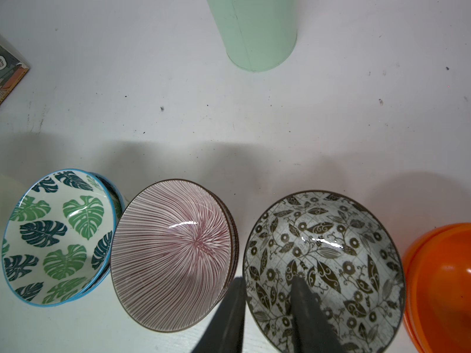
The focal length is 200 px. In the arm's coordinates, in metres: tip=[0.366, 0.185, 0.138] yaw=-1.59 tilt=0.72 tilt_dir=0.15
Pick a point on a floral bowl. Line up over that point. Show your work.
Floral bowl: pixel (332, 244)
Spot straight below the gripper: (279, 258)
Gap right in the image ~ 0.051 m
Gap up in the image ~ 0.012 m
Image right, in the arm's axes = (cos(yaw), sin(yaw)) = (cos(-1.59), sin(-1.59)) = (-0.019, -1.000)
Image up, in the arm's axes = (-sin(yaw), cos(yaw)) = (1.000, -0.019)
Move = gap right * image right + gap up * image up = 0.051 * (-0.019, -1.000) + 0.012 * (1.000, -0.019) = (0.011, -0.051) m
New position = tip + move = (0.366, 0.185) + (0.011, -0.051) = (0.377, 0.134) m
Distance to move = sqrt(0.011**2 + (-0.051)**2) = 0.052 m
Lined up before moving (within 0.02 m)? 0.052 >= 0.02, so no
